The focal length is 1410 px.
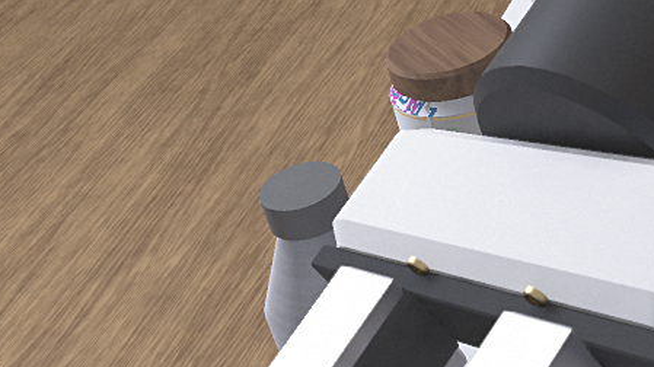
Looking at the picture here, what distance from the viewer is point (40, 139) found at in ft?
9.65

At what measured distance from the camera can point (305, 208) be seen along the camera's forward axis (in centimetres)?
48.5

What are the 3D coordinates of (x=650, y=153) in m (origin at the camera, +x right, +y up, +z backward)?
(0.061, 0.006, -0.262)

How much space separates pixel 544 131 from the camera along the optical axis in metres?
0.28

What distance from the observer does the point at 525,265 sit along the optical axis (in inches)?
10.23

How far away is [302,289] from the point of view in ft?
1.64

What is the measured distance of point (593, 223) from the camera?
10.04 inches

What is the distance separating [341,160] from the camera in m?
2.53

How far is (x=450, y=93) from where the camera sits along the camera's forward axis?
0.63 metres

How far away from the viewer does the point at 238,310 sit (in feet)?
7.35

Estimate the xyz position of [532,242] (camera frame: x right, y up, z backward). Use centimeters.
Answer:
(3.8, -1.1, -26.2)
